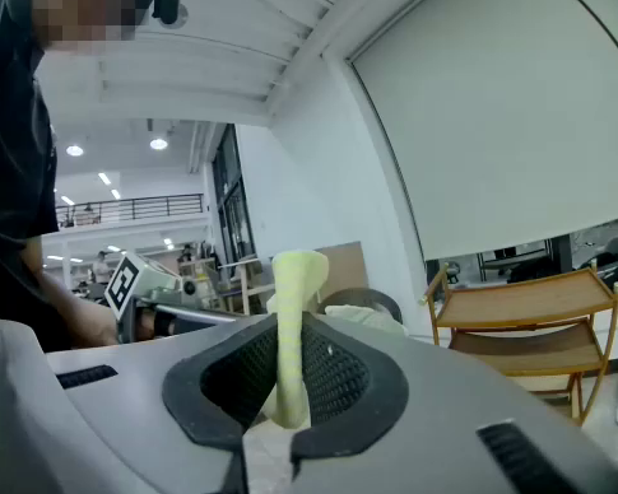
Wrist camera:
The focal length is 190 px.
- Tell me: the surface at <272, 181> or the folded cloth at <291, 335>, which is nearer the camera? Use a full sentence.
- Comparing the surface at <272, 181> with the folded cloth at <291, 335>, the nearer to the camera is the folded cloth at <291, 335>.
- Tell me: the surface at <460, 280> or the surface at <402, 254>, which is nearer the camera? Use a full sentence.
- Comparing the surface at <460, 280> with the surface at <402, 254>, the nearer to the camera is the surface at <402, 254>.
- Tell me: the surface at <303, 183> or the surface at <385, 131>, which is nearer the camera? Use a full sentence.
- Comparing the surface at <303, 183> with the surface at <385, 131>, the nearer to the camera is the surface at <385, 131>.
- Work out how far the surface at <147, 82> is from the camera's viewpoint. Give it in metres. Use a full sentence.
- The distance from the camera to the surface at <147, 82> is 1.11m.
